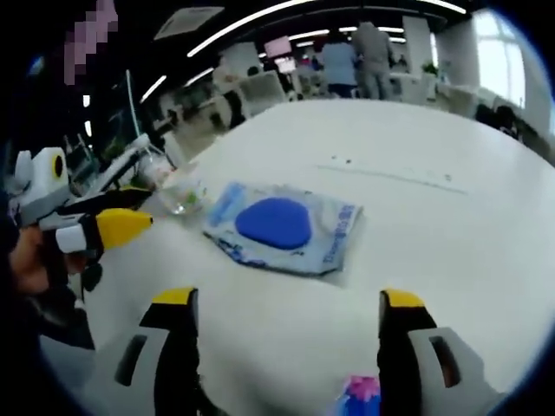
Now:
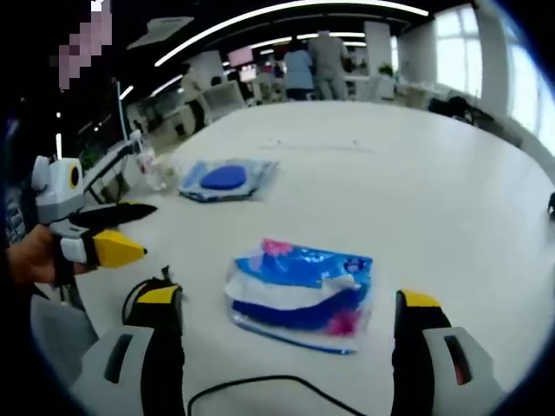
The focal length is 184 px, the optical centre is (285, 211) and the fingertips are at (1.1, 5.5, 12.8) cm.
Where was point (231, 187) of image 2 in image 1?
[288, 248]
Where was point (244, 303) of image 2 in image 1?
out of view
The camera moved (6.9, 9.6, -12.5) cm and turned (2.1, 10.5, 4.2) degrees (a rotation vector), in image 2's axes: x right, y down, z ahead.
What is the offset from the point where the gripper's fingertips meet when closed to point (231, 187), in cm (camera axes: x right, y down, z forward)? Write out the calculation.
Match in image 1: (288, 248)
Lens distortion: small
Without the rotation = (288, 248) rotated by (-2.1, -10.5, -4.2) degrees = (257, 257)
Disparity in y = 257 - 187 = 70 px
Pixels from centre = 257 - 211 = 46 px
Depth = (focal length × move down - pixels from centre × move ahead) / disparity = (184 × 9.6 - 46 × (-12.5)) / 70 = (1766.4 - (-575)) / 70 = 2341.4 / 70 = 33.4 cm
Right of the camera ≈ -10.1 cm
Down from the camera ≈ -4.5 cm
From the fingertips = (right, down, depth) - fingertips = (-10.1, -4.5, 33.4) - (1.1, 5.5, 12.8) = (-11.2, -10.0, 20.6) cm
Between the fingers? no
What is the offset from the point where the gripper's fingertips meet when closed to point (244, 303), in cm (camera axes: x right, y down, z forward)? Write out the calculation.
Match in image 1: out of view, so can't triangulate
Estimated depth ≈ 15.6 cm
Right of the camera ≈ -3.8 cm
Down from the camera ≈ 8.8 cm
From the fingertips = (right, down, depth) - fingertips = (-3.8, 8.8, 15.6) - (1.1, 5.5, 12.8) = (-4.9, 3.3, 2.8) cm
Between the fingers? no
